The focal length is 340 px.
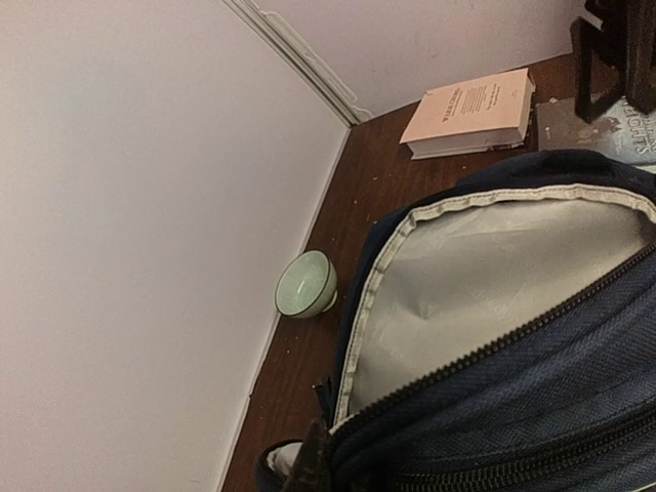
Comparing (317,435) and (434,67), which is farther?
(434,67)

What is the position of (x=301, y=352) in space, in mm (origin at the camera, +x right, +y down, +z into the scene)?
(-55, 151, 529)

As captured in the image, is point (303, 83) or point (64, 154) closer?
point (64, 154)

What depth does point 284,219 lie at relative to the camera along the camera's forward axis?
68.3cm

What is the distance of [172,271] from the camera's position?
0.51 m

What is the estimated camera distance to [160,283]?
49.2 cm

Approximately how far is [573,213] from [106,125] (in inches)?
23.93

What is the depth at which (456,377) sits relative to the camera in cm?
9.3

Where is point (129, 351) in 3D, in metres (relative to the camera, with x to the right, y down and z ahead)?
(-0.310, 0.142, 0.441)

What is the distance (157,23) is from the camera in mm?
502

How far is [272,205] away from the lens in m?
0.66

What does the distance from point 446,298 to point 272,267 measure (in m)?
0.48

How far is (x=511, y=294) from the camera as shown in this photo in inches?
7.56

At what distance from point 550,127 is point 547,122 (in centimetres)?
1.3

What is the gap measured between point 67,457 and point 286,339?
0.41 m

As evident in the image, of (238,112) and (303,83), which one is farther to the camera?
(303,83)

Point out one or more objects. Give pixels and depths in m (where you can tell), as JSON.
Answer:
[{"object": "pink book", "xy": [472, 111], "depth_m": 0.492}, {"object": "bag", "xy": [533, 388]}]

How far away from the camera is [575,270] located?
17.8cm
